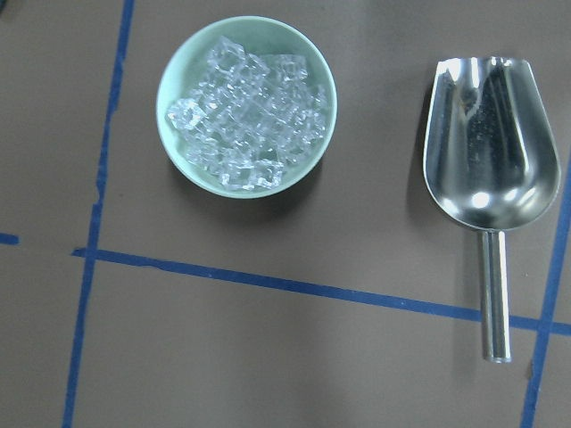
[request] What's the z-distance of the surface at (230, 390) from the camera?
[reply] about 37.1 cm
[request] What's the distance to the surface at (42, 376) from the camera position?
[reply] about 38.6 cm
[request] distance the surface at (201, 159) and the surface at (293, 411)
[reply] about 23.5 cm
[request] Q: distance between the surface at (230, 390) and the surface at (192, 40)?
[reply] about 29.6 cm
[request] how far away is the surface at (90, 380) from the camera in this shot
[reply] about 38.2 cm
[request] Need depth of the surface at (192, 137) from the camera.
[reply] about 32.7 cm
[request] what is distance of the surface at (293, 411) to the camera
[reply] about 36.7 cm
